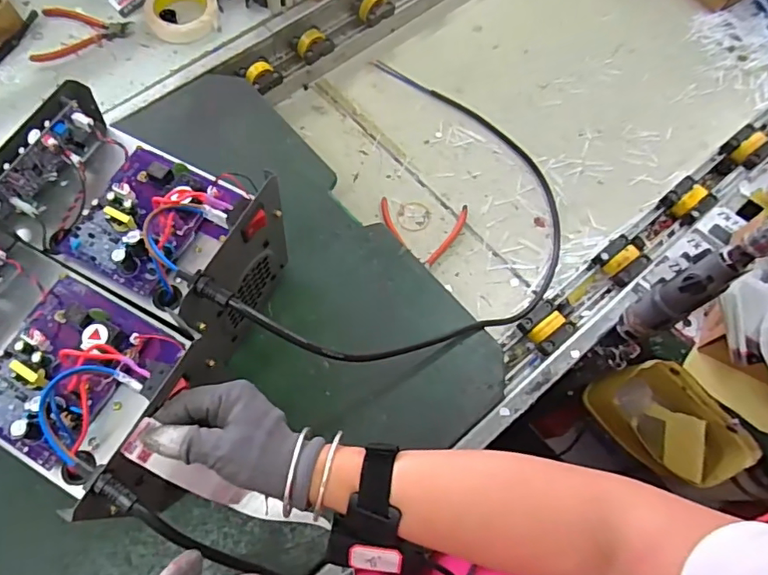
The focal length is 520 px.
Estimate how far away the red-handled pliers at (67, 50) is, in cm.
77.8
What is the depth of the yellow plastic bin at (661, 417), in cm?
63.3
